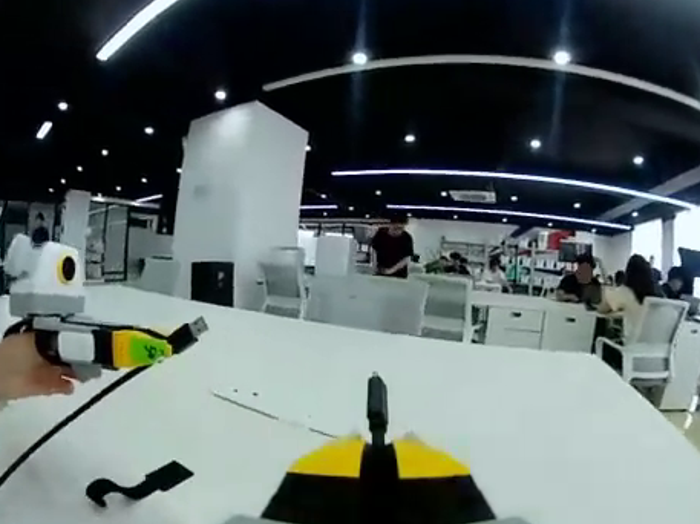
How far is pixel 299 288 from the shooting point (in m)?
2.641

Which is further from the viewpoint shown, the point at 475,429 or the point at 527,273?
the point at 527,273

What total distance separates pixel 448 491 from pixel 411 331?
985 millimetres

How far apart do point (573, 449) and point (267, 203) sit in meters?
3.309

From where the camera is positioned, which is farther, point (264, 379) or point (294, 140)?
point (294, 140)

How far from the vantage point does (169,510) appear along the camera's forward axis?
0.184 metres

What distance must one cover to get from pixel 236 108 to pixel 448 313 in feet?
9.381

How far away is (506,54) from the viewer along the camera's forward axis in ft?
7.259

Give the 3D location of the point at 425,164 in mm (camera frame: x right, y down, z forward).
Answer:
(1263, -1691, 5271)

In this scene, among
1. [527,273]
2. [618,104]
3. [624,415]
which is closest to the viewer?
[624,415]

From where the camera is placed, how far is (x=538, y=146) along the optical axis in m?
3.780

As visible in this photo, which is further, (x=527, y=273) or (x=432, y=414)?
(x=527, y=273)

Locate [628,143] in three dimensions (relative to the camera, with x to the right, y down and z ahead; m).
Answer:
(3.556, -1.665, 2.807)

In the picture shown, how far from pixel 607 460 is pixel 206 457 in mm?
480

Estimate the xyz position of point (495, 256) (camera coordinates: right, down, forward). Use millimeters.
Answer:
(2474, -118, 5115)

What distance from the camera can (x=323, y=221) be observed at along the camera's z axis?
5.912 m

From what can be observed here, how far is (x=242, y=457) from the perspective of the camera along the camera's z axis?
29.5 cm

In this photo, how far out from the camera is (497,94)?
292.8 centimetres

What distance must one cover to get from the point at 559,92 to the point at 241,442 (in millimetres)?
3751

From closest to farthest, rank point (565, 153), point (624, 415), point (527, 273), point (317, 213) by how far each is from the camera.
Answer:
point (624, 415) < point (565, 153) < point (527, 273) < point (317, 213)

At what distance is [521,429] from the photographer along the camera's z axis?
36.3cm

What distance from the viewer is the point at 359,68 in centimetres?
245.8

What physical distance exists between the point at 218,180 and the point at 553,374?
320.2 cm
